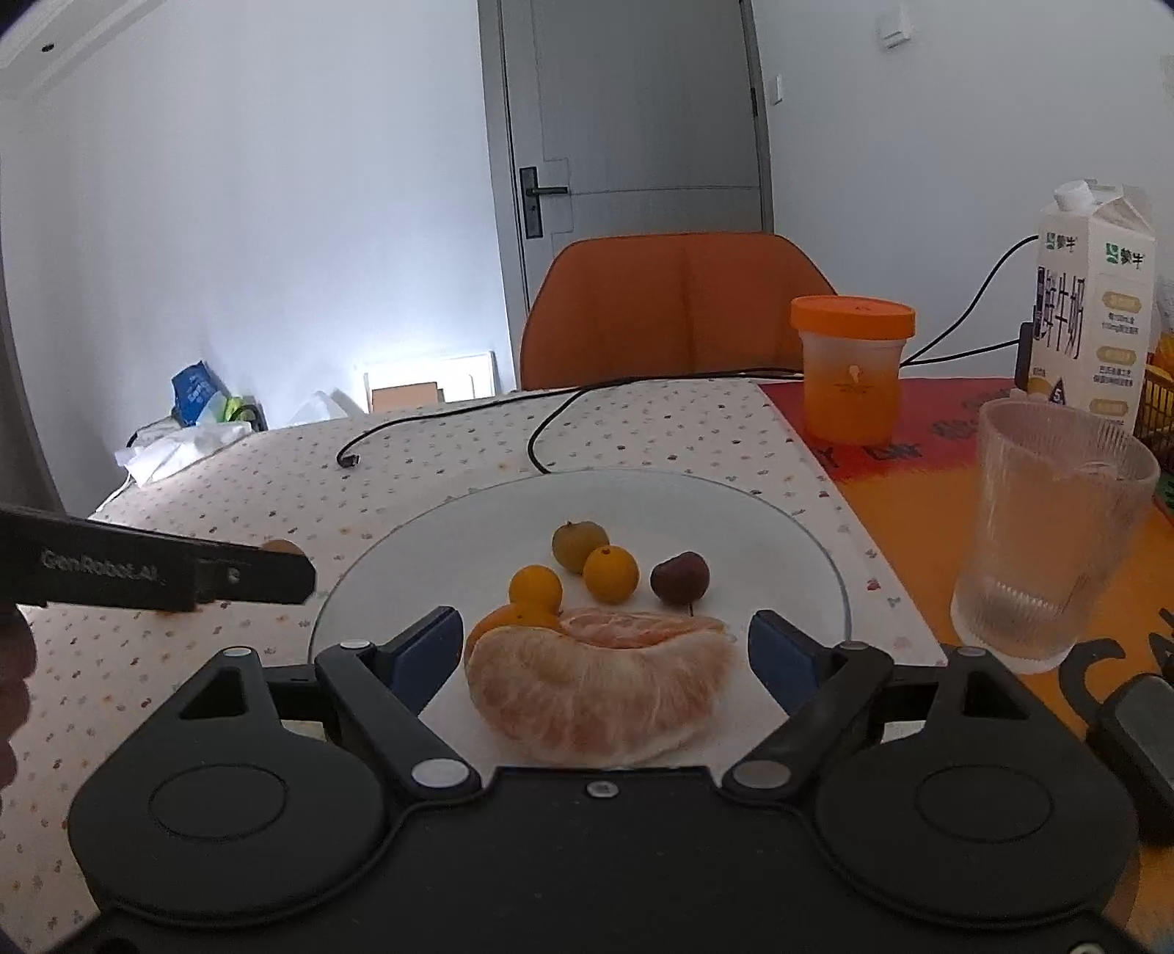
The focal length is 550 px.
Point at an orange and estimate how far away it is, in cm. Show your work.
Pixel: (609, 571)
Opposite edges: (591, 554), (631, 594)
Apparent size = √((631 - 591)² + (594 - 554)²) = 57 px
True size ≈ 2.5 cm
Depth = focal length × true size / apparent size = 550 × 2.5 / 57 = 24.1 cm
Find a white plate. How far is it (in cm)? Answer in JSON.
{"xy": [458, 555], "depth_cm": 26.4}
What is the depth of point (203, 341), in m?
1.65
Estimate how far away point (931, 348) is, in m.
0.92
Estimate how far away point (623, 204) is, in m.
1.58
